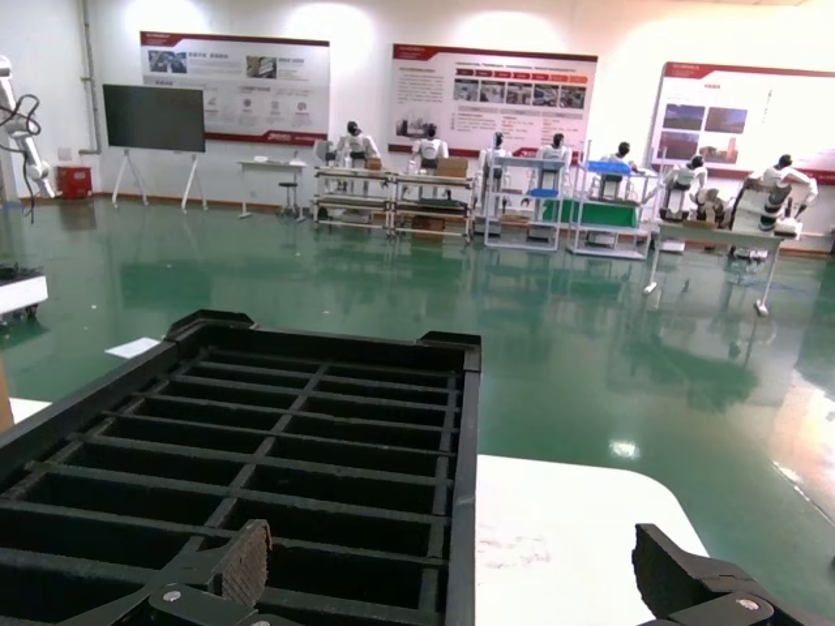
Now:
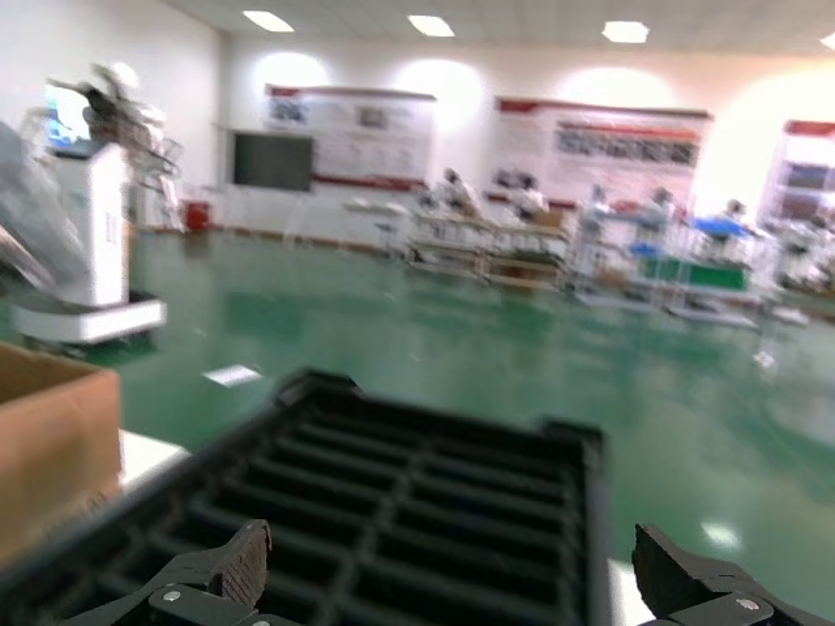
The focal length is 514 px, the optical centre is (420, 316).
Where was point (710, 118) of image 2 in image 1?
[599, 62]
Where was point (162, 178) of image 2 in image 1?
[28, 140]
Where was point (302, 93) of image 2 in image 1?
[182, 41]
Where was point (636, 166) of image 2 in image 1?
[533, 112]
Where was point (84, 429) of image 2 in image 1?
out of view
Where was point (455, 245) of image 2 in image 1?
[363, 200]
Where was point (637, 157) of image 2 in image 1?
[534, 102]
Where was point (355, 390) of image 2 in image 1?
[250, 325]
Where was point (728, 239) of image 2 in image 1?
[621, 180]
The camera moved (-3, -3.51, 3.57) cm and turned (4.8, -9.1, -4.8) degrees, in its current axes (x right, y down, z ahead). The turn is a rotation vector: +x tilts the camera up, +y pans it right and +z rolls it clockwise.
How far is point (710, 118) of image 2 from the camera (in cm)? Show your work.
Same point in image 1: (599, 62)
Lens distortion: small
With the camera's turn undone = (599, 62) rotated by (-4.8, 9.1, 4.8) degrees = (708, 117)
Shift in x = 708 − 710 = -2 px, too small to triangulate
Estimated depth ≈ 665.0 cm
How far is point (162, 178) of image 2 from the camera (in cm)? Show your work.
Same point in image 1: (28, 140)
Lens distortion: small
With the camera's turn undone = (28, 140) rotated by (-4.8, 9.1, 4.8) degrees = (164, 176)
Shift in x = 164 − 162 = 2 px, too small to triangulate
Estimated depth ≈ 298.5 cm
